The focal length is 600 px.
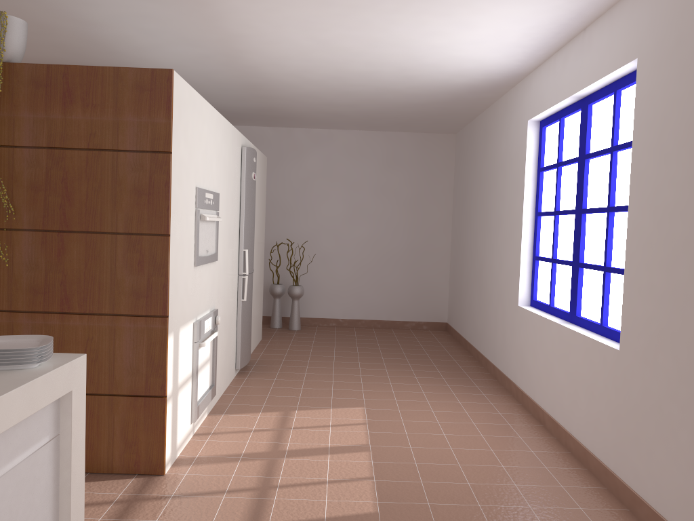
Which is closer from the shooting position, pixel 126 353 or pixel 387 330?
pixel 126 353

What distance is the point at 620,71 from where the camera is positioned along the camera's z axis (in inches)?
124

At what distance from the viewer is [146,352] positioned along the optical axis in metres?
2.96

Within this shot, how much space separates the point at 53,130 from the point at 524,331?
11.1ft

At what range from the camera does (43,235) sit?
2.93m

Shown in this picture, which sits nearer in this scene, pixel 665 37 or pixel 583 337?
pixel 665 37

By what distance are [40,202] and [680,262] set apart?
2915 mm

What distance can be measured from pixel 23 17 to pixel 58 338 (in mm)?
2131

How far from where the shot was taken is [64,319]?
295 cm

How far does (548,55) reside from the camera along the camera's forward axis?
4.12m

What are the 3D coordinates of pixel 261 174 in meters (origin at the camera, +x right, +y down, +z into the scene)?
(-0.88, -0.89, 6.19)

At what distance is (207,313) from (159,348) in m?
0.88

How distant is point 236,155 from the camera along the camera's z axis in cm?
468

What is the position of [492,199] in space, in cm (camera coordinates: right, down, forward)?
(136, -58, 564)

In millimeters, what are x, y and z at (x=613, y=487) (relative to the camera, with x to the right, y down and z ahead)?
(1320, 1122, 2975)

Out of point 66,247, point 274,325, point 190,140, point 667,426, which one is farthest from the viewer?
point 274,325

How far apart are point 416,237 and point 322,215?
48.2 inches

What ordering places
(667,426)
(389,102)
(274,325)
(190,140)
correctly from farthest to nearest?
(274,325) → (389,102) → (190,140) → (667,426)

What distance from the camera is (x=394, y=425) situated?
391cm

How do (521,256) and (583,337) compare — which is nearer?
(583,337)

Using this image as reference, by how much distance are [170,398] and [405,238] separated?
499cm

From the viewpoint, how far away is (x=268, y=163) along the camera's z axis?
24.9ft

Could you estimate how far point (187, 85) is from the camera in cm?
317
